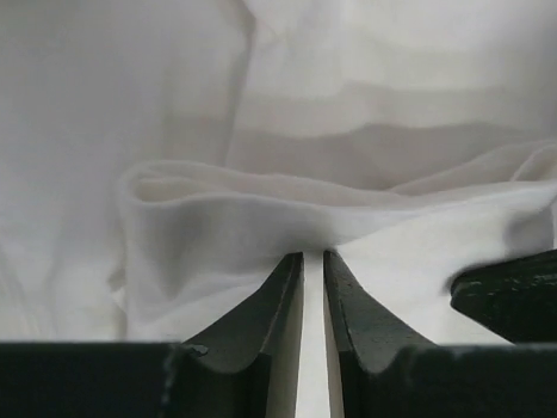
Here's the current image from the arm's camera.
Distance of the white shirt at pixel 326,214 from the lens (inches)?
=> It's 6.4 in away.
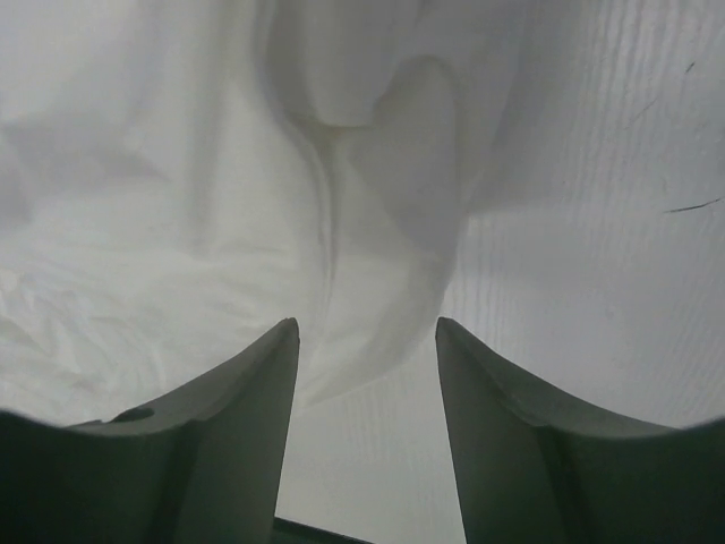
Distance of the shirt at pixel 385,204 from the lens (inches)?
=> It's 6.9 in away.
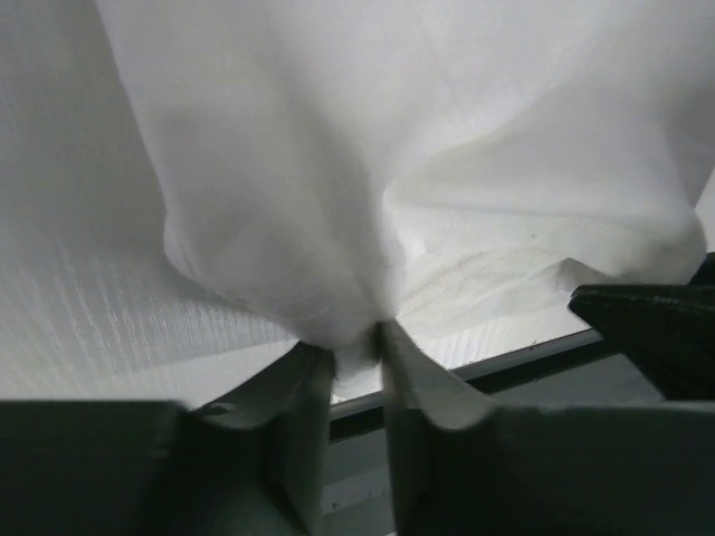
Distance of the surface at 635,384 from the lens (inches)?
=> It's 11.2 in away.
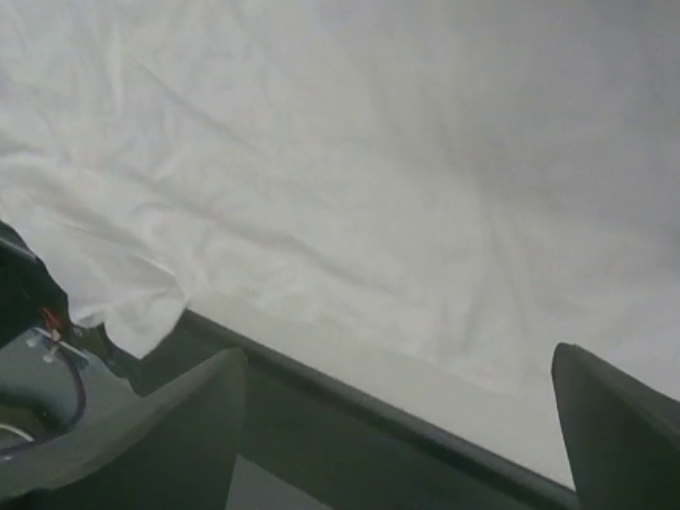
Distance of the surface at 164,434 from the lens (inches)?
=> It's 3.7 in away.
